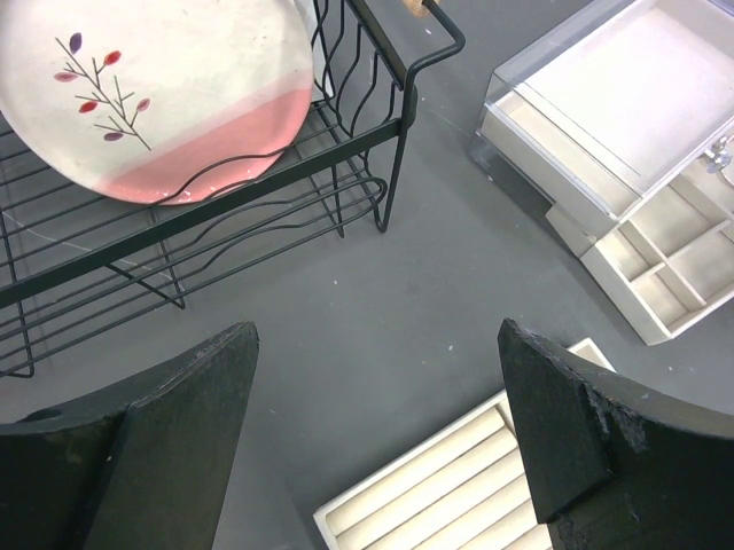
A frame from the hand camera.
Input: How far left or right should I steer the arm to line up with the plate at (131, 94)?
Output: 172mm left
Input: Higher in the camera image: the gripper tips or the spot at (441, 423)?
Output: the gripper tips
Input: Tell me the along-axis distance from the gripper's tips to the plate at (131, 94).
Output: 214mm
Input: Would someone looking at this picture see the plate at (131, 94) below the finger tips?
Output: no
